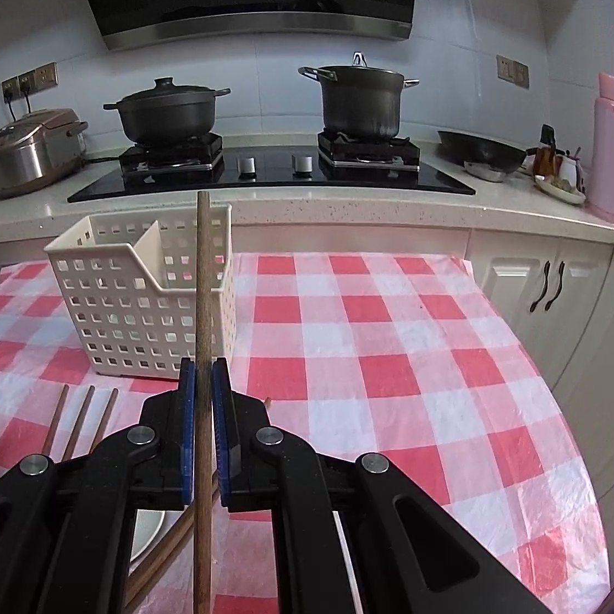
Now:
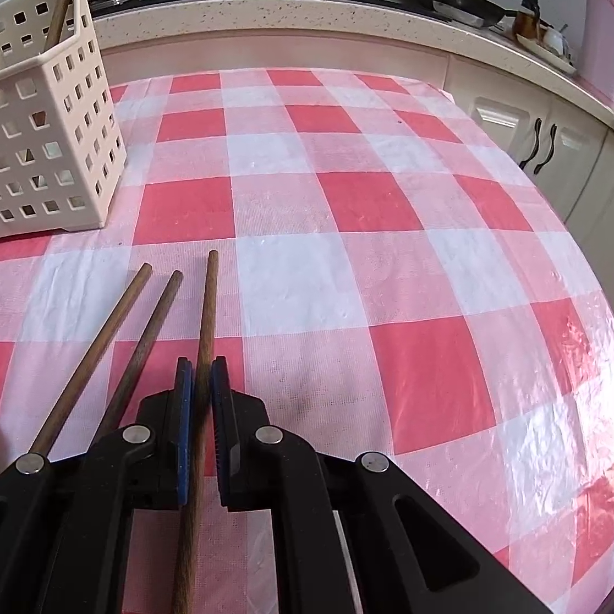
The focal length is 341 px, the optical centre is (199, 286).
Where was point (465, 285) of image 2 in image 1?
[441, 427]
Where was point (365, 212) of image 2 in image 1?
[385, 384]
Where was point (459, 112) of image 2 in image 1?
[471, 285]
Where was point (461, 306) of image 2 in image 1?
[436, 439]
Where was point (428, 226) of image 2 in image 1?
[424, 391]
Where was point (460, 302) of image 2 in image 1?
[435, 437]
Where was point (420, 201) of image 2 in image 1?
[422, 373]
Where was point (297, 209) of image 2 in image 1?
[344, 383]
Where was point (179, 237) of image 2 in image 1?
[274, 397]
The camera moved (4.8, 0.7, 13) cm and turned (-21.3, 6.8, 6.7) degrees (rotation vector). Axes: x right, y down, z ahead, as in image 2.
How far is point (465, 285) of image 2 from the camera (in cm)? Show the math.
Same point in image 1: (441, 427)
Lens distortion: too large to triangulate
Depth by eye ~ 14.0 cm
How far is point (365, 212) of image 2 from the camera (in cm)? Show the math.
Same point in image 1: (385, 384)
Lens distortion: too large to triangulate
Depth by eye ~ 18.0 cm
